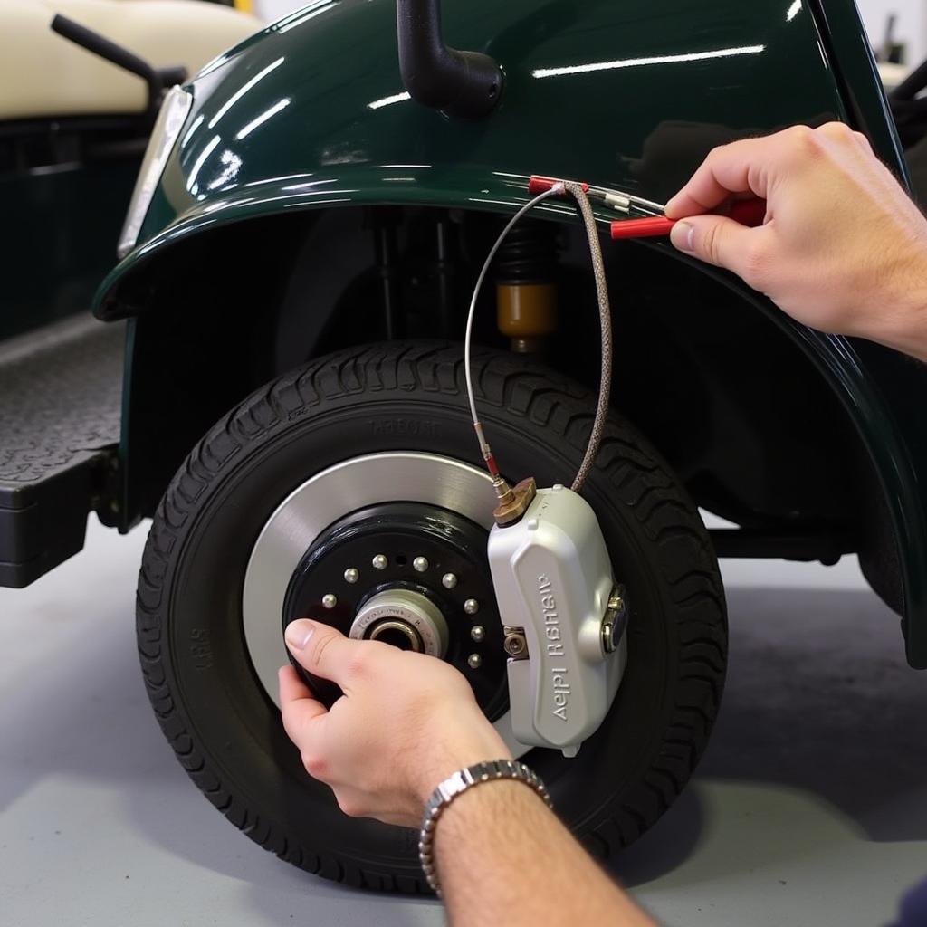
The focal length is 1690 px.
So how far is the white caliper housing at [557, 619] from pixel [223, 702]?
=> They're about 318 mm apart.
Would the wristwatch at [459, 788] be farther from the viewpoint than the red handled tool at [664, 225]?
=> no
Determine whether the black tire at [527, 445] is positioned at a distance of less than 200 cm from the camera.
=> yes
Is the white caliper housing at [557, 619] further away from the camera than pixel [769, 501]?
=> no
